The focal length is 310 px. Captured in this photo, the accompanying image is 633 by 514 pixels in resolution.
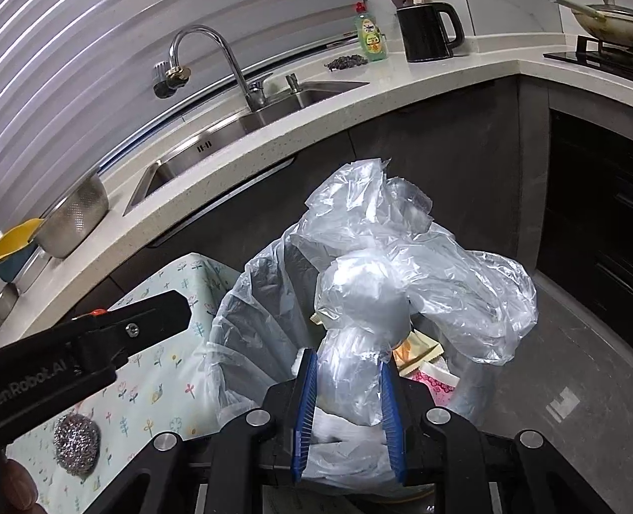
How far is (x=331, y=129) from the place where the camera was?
0.498m

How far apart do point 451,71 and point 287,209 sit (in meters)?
0.445

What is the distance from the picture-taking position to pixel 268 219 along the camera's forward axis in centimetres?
55.4

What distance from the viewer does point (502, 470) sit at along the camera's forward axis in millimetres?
53

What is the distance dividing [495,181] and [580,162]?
255 millimetres

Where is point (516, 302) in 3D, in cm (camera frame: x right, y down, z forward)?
(7.1, 1.5, 9.4)

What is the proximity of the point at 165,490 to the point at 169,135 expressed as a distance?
1.049 m

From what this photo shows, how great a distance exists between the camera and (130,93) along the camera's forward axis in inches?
31.09

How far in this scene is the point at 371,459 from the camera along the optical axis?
0.499 ft

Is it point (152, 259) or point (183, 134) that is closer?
point (152, 259)

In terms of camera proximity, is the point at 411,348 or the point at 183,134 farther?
the point at 183,134

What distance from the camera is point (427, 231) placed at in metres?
0.121

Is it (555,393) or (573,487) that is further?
(555,393)

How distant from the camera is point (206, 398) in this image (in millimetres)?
228

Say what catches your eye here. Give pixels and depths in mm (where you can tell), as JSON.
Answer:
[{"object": "crumpled clear plastic bag", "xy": [396, 277]}, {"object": "bin", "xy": [246, 306], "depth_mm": 311}]

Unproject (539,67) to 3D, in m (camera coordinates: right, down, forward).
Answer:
(0.498, -0.464, 0.479)

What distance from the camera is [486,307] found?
9.5 centimetres

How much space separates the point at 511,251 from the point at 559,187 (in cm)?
34.7
